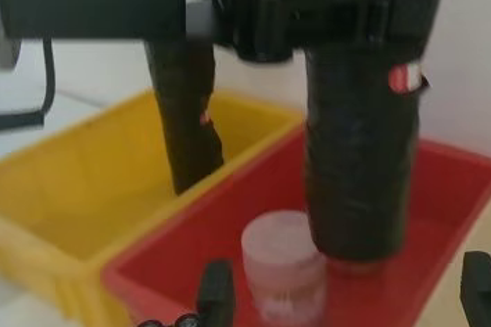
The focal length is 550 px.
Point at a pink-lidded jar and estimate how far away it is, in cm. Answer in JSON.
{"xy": [283, 262], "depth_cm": 30.4}
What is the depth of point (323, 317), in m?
0.345
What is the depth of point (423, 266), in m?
0.413
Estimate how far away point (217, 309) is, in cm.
15.3
